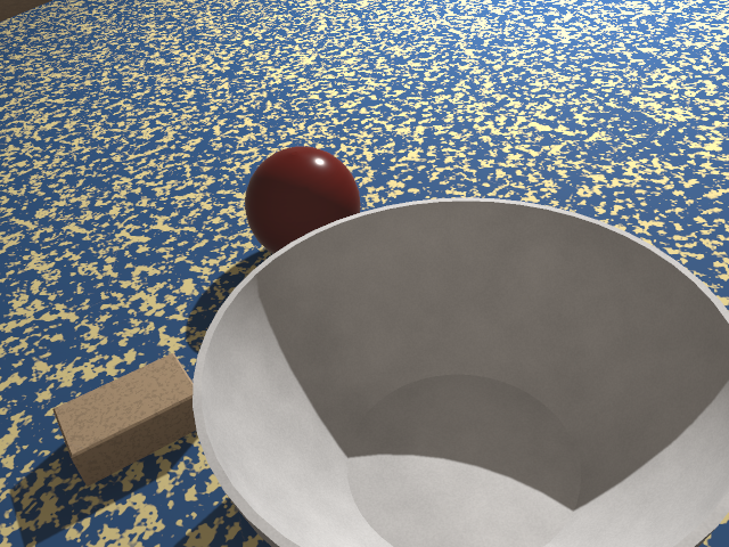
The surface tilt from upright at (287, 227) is 12 degrees.
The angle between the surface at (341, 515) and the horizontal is 44 degrees.
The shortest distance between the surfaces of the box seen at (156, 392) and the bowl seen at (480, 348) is 3.7 cm.
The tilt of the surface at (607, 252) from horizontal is 74 degrees.
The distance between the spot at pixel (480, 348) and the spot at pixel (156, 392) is 13.7 cm.
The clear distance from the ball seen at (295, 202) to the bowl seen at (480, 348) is 5.4 cm.
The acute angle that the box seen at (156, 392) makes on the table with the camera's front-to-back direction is 60 degrees.
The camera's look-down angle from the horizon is 38 degrees.
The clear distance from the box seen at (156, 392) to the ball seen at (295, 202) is 7.9 cm.
